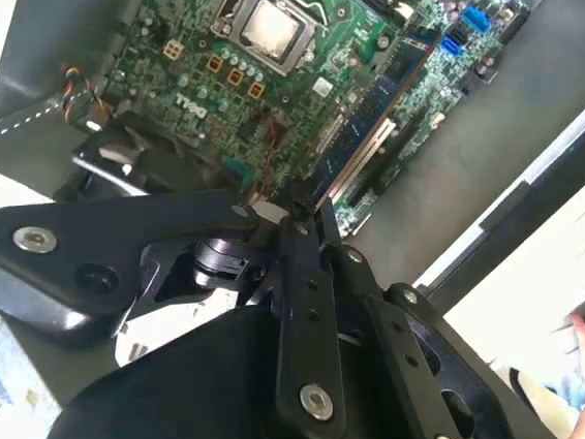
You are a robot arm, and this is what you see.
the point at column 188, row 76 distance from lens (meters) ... 0.320
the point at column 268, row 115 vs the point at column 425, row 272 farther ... point at column 268, row 115
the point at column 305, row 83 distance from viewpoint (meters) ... 0.327
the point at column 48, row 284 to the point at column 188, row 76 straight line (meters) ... 0.288
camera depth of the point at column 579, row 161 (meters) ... 0.197
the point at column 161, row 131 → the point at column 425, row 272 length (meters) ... 0.202
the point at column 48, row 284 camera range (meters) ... 0.063
